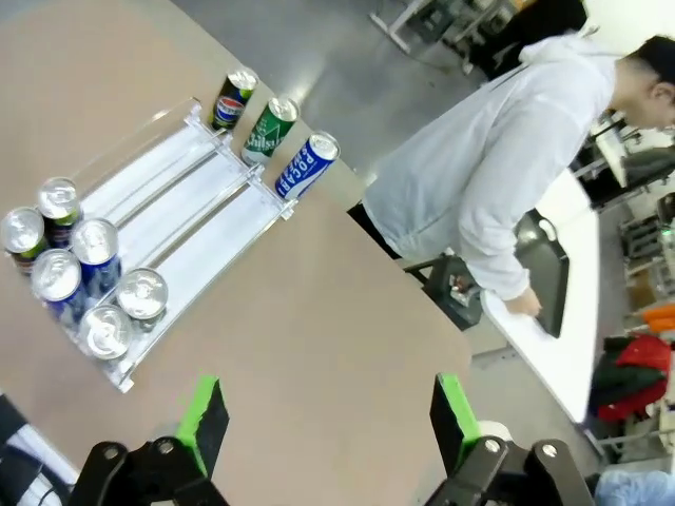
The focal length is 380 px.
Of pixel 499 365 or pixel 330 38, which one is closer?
pixel 499 365

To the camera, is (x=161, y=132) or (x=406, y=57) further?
(x=406, y=57)

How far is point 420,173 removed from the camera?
0.846 metres

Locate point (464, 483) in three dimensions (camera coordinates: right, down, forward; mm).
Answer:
(30, 53, 78)

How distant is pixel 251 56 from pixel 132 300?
6.871 ft

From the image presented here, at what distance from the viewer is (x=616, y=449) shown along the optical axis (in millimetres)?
2427

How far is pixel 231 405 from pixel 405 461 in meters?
0.311

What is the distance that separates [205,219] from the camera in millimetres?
542

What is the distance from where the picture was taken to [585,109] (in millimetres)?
579

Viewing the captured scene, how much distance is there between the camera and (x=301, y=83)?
6.906ft

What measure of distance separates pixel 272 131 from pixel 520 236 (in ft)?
2.709

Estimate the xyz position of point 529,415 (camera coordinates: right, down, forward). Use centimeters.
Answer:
(125.6, 101.2, 216.5)

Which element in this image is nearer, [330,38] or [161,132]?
[161,132]

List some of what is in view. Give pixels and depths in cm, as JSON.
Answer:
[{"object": "flat black tray", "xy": [548, 278], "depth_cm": 105.7}]

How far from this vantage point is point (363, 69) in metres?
2.498

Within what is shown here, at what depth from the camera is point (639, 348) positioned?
7.204 ft

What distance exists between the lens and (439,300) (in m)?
1.447

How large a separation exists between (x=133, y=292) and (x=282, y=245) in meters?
0.297
